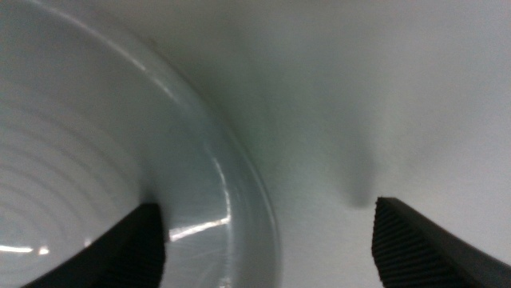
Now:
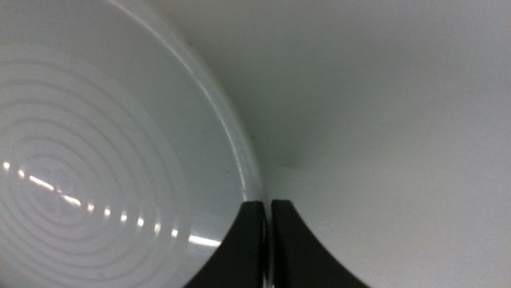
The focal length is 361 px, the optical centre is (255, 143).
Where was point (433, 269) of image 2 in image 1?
out of view
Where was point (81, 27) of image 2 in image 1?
out of view
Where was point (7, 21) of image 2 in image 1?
out of view
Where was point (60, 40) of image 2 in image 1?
out of view
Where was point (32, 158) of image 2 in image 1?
out of view
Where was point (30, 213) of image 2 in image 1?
out of view
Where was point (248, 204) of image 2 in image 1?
on the gripper
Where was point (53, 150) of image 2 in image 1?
out of view
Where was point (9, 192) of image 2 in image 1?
out of view
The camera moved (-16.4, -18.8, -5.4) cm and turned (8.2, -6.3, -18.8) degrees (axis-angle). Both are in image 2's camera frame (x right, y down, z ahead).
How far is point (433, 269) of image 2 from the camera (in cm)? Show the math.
Same point in image 1: out of view, so can't triangulate
Depth ≈ 14.4 cm
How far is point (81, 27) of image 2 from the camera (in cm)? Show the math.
Same point in image 1: out of view, so can't triangulate
Depth ≈ 12.0 cm
